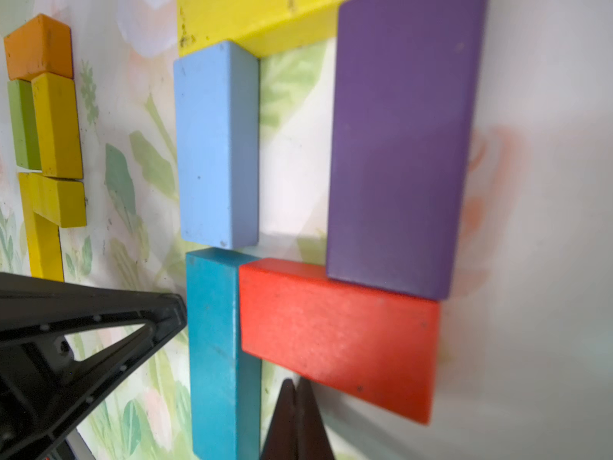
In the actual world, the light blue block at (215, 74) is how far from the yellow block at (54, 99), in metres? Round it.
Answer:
About 0.15 metres, straight-line.
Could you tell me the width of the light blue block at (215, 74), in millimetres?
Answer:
Around 32 millimetres across.
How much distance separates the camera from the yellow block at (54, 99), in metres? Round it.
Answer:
Somewhere near 0.16 metres.
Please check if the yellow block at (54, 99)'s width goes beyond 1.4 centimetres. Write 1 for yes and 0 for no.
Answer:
1
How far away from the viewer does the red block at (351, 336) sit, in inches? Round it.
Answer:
It's about 3 inches away.
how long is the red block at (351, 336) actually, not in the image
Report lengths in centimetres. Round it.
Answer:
I'd put the red block at (351, 336) at 6 centimetres.
